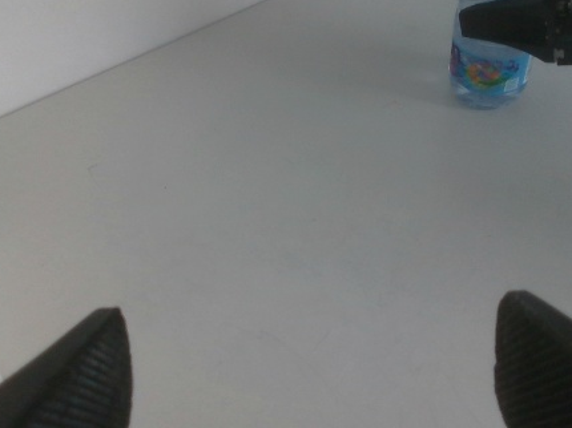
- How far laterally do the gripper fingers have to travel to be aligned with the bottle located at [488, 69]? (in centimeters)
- That's 14.7 cm right.
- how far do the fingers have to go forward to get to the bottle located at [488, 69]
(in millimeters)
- Estimated 378 mm.
